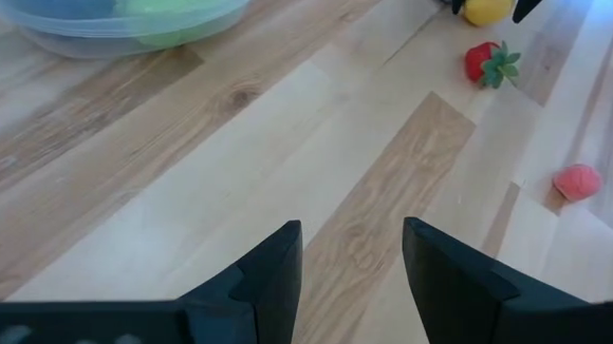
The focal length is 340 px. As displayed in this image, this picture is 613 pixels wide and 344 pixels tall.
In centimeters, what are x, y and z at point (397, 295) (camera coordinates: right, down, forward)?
(5.2, 7.1, 19.2)

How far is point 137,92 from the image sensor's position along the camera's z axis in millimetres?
213

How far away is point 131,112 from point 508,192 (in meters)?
0.261

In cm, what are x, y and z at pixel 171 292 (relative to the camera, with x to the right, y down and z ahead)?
(-6.5, 5.9, 16.7)

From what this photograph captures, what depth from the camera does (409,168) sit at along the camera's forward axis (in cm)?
23.5

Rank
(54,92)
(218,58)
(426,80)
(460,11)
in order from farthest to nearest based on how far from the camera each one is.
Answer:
1. (460,11)
2. (426,80)
3. (218,58)
4. (54,92)

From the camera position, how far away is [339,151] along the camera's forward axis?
0.227 meters

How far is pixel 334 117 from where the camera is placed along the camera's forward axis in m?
0.239

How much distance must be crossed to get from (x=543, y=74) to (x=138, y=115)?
0.356 meters

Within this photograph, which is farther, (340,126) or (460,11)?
(460,11)

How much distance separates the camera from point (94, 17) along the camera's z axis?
0.176 metres

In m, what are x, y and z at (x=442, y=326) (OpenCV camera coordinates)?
(0.031, 0.036, 0.077)

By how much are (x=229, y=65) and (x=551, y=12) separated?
0.380 m

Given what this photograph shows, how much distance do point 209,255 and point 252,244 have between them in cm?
2.3

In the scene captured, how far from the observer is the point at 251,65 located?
0.243 meters

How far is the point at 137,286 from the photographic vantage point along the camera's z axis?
16.5 cm

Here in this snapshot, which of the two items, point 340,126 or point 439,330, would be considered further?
point 340,126

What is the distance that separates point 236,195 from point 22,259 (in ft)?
0.331

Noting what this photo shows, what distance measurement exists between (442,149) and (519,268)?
0.312ft

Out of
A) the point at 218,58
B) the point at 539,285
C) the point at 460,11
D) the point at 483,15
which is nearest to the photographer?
the point at 539,285

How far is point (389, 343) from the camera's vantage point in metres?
0.179

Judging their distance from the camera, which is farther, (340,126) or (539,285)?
(340,126)

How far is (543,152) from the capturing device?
274 mm
